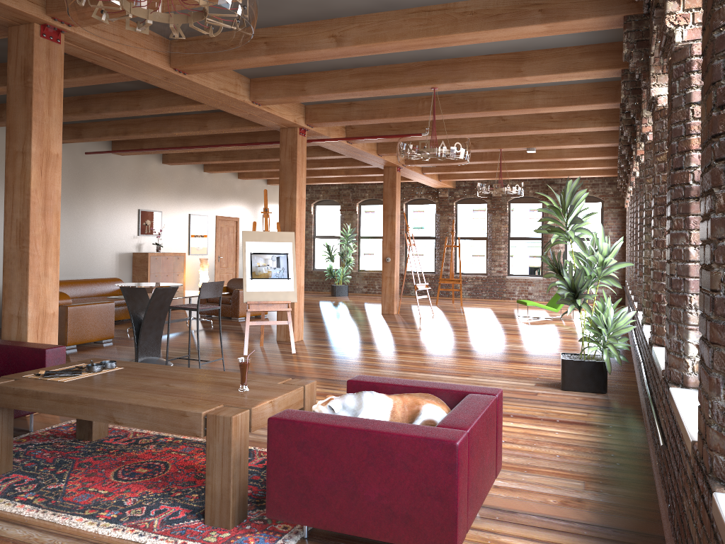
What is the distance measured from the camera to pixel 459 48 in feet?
20.8

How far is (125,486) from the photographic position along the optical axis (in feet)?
11.4

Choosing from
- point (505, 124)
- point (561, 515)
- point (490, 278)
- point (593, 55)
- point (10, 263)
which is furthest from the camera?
point (490, 278)

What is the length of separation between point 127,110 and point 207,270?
6078 millimetres

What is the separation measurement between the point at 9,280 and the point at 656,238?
496cm

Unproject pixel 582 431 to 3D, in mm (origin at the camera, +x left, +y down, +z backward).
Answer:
(-1656, 1421, -4724)

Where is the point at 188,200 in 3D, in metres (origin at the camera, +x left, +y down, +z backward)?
(3.98, -0.97, -14.37)

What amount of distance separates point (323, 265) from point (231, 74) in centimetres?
1224

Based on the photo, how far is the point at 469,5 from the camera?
5111 millimetres

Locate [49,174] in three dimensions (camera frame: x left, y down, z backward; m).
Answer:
(2.52, -0.55, -5.05)

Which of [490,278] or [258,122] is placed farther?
[490,278]

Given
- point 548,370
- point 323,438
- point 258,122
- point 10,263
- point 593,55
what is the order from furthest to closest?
point 258,122
point 548,370
point 593,55
point 10,263
point 323,438

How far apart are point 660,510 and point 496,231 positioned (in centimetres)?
1406

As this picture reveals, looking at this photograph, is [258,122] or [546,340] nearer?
[258,122]

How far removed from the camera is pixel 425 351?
8.34 meters

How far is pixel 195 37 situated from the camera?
3.15 meters

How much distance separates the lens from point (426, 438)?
2505mm

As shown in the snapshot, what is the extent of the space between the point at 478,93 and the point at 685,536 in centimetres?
639

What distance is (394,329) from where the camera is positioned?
10589mm

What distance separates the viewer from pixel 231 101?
24.5 feet

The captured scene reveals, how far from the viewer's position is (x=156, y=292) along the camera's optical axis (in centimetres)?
679

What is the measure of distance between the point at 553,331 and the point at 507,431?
6.41 m
